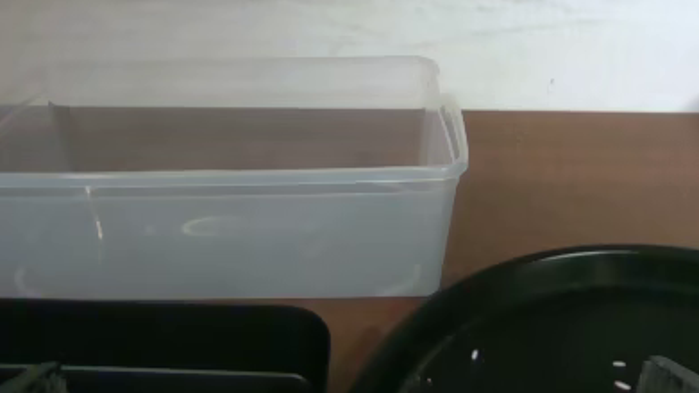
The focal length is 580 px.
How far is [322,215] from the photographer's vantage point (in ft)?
1.04

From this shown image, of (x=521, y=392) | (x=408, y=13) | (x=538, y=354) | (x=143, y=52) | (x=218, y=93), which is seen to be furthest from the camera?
(x=143, y=52)

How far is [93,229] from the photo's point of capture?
324 mm

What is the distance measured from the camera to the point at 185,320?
0.30 meters

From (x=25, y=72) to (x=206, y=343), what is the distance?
18.68 inches

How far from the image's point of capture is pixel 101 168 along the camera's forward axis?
494 mm

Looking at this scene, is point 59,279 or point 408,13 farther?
point 408,13

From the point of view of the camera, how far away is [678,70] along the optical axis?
57.5 cm

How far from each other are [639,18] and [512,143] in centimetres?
17.4

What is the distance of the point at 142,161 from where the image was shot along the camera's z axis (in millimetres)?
496

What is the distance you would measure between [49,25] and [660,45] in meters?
0.62

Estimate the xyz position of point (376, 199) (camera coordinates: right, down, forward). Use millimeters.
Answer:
(14, 1, 308)

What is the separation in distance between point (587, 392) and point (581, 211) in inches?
7.27

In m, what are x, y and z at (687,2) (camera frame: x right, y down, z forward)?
(0.321, -0.184, 0.539)

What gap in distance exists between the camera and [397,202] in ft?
1.02

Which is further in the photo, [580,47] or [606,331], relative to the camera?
[580,47]

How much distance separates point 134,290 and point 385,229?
15.9cm

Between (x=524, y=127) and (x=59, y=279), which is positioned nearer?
(x=59, y=279)

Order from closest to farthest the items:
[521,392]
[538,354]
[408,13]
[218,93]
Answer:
1. [521,392]
2. [538,354]
3. [218,93]
4. [408,13]

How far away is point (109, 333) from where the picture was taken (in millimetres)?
303

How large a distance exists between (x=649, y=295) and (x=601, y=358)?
6.8 centimetres

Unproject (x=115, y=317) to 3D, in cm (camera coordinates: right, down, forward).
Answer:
(-11.9, 6.2, 29.8)

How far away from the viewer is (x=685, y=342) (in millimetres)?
322
